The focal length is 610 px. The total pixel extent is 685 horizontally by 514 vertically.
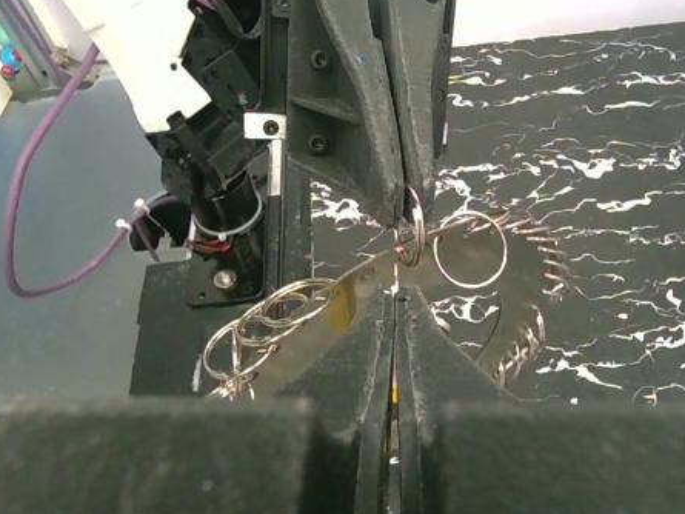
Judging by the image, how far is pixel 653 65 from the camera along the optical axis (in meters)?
0.669

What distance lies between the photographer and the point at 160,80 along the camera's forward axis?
0.456 meters

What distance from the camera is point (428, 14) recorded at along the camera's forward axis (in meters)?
0.183

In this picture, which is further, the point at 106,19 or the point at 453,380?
the point at 106,19

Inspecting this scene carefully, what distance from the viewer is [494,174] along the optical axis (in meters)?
0.598

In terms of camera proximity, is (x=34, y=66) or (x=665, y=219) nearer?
(x=665, y=219)

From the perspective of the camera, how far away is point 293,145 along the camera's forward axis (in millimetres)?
217

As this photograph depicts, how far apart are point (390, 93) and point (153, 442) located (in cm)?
15.5

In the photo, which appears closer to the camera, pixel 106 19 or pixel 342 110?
pixel 342 110

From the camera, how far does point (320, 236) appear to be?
0.582 metres

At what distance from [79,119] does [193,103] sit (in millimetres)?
342

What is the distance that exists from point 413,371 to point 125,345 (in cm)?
49.1

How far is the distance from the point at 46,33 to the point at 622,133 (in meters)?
0.694

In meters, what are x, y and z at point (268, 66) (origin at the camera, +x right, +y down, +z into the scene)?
(-0.027, -0.071, 0.224)

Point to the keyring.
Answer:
[413, 230]

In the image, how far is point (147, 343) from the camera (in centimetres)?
53.6

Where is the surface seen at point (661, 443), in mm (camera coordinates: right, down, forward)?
(17, 10, 31)

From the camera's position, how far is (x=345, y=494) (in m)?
0.048

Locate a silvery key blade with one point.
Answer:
(348, 299)
